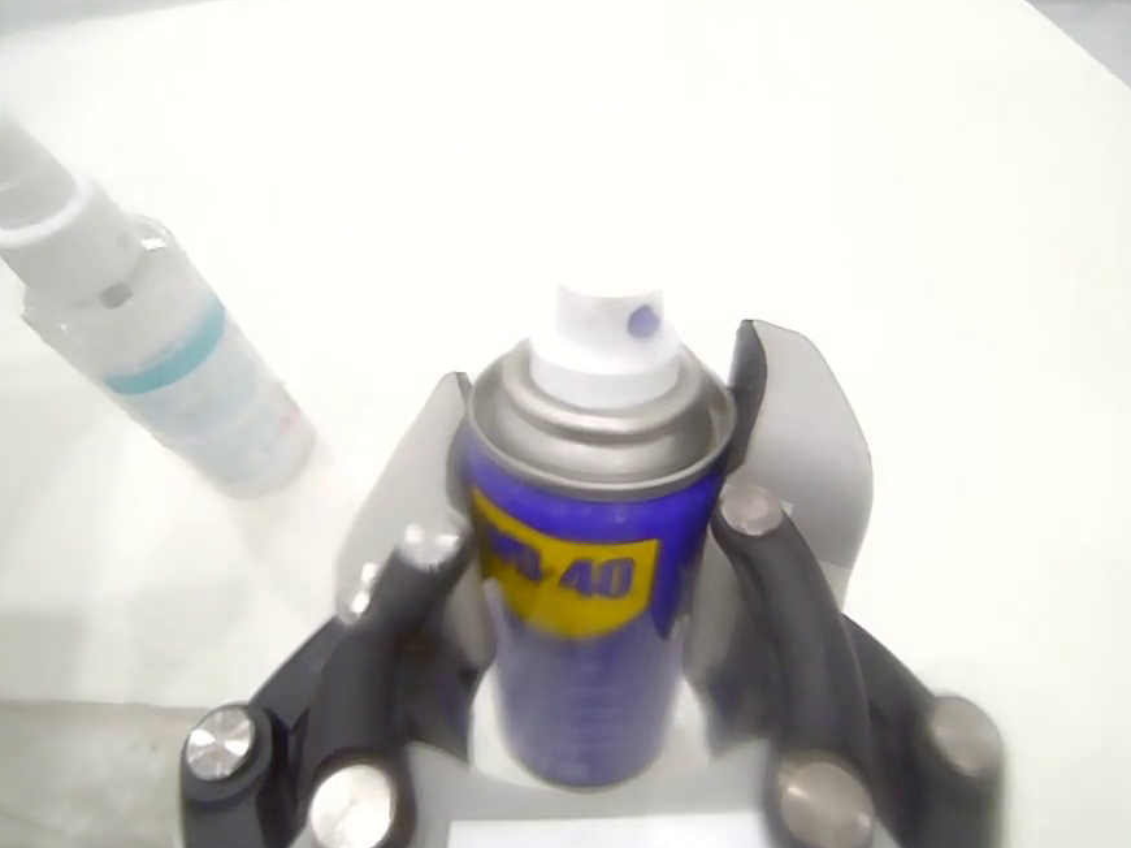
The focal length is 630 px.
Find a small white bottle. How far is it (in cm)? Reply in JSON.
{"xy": [111, 291], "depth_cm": 14.4}
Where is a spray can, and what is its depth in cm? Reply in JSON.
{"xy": [597, 435], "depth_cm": 8.8}
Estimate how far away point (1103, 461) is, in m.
0.23
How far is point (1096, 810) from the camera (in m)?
0.17
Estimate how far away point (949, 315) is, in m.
0.27
